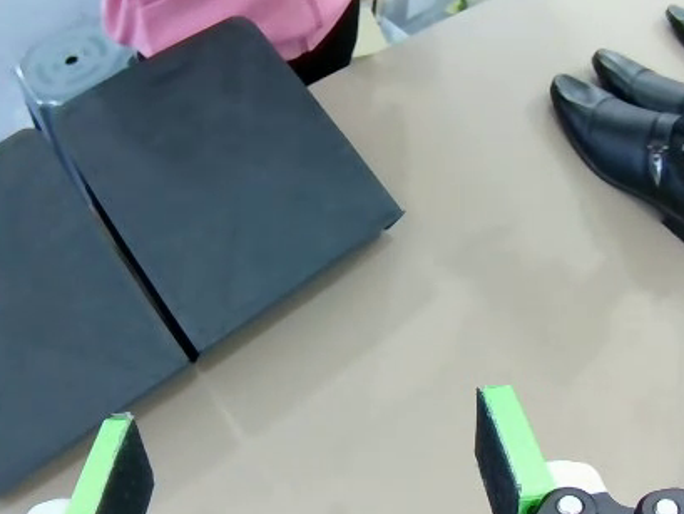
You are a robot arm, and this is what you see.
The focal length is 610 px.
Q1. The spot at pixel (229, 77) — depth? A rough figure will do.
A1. 53 cm.

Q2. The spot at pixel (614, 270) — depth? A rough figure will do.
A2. 59 cm.

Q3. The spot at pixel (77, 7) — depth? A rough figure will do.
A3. 211 cm.

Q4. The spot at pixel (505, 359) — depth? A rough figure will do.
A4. 54 cm.

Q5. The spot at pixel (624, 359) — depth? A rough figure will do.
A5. 54 cm.

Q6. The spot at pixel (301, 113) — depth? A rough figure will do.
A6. 54 cm.

